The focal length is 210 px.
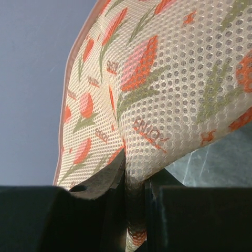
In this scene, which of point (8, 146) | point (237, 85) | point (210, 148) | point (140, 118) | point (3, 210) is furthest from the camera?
point (8, 146)

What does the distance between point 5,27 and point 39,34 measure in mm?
74

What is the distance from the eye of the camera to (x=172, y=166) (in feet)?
1.23

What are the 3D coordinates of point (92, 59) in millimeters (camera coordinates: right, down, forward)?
(-27, -54, 169)

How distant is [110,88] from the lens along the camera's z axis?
0.13 m

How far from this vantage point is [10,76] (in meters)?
0.55

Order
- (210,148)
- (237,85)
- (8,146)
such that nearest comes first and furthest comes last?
(237,85) → (210,148) → (8,146)

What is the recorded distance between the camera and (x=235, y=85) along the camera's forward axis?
0.07 meters

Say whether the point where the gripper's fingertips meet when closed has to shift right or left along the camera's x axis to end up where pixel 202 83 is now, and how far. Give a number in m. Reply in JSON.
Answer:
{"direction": "right", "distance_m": 0.021}

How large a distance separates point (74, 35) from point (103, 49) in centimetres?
48.6

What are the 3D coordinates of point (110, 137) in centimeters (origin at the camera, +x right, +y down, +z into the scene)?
(-1.3, 1.0, 17.2)

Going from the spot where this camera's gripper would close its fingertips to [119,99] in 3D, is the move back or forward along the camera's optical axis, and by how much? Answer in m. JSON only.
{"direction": "back", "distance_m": 0.045}

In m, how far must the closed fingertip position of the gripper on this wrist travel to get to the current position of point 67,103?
0.11

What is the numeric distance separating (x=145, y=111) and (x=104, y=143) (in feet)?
0.31

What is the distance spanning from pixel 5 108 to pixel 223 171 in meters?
0.55

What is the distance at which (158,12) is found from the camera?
0.334 feet

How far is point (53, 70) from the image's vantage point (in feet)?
1.89

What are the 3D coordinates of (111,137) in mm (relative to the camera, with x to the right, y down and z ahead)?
(-11, 10, 170)

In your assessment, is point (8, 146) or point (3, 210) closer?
point (3, 210)

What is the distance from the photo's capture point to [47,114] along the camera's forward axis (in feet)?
1.97

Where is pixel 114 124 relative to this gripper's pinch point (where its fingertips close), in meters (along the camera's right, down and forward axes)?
(-0.018, -0.019, 0.014)

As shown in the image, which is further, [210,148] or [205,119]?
[210,148]

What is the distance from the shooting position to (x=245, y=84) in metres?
0.07

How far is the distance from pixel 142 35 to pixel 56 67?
20.66 inches

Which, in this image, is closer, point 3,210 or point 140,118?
point 3,210

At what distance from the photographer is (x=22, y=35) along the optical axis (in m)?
0.54

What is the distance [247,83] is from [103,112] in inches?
4.86
